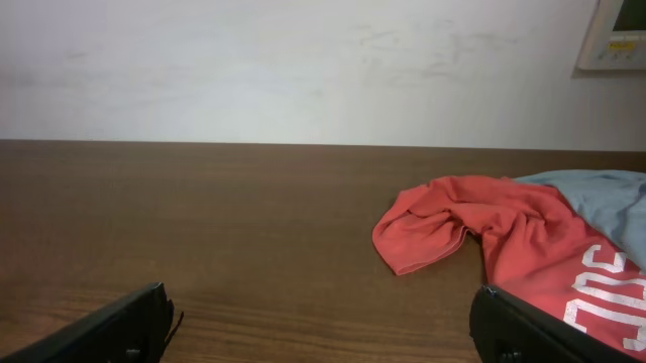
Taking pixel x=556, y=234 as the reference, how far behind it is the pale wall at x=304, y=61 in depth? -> 9.2 inches
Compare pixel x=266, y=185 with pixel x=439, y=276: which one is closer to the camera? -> pixel x=439, y=276
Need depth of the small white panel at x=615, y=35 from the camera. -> 19.1 inches
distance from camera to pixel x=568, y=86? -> 21.2 inches
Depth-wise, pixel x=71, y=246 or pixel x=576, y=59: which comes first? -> pixel x=71, y=246
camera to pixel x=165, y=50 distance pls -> 22.8 inches
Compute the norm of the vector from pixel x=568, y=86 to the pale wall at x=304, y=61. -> 17.5 inches
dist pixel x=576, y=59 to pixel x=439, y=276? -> 17.8 inches
